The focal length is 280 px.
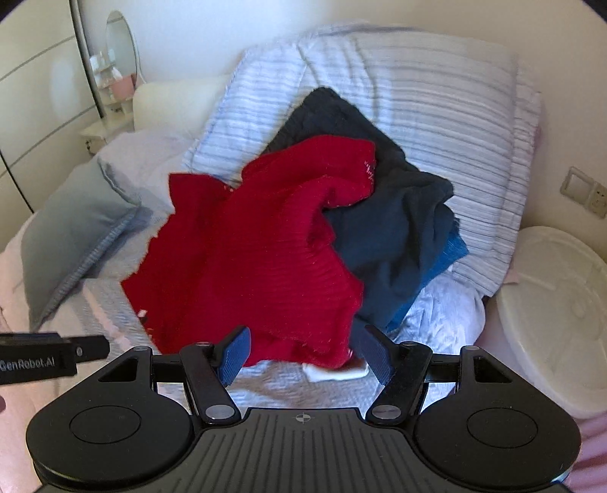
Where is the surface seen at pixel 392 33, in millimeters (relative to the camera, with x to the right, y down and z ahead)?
(175, -459, 405)

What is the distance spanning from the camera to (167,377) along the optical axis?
0.271 ft

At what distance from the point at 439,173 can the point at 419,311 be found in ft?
0.738

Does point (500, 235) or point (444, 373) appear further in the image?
point (500, 235)

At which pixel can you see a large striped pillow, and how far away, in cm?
[417, 125], 40.3 cm

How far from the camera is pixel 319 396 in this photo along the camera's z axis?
334mm

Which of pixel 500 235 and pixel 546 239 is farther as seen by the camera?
pixel 546 239

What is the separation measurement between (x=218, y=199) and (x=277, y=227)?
0.311m

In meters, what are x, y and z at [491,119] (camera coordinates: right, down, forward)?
(0.310, -0.240, 0.349)

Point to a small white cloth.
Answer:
[334, 374]

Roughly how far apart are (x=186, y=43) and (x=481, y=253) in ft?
3.966

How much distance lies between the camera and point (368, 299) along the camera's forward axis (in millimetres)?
304

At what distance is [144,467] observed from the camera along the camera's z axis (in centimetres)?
3.5

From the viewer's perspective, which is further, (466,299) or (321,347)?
(466,299)

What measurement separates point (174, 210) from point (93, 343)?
1.617 feet

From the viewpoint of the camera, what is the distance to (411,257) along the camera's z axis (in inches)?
11.09

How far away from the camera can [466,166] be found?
388mm

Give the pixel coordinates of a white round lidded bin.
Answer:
[554, 303]

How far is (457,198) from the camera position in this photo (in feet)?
1.332

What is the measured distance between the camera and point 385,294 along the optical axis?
30.8cm
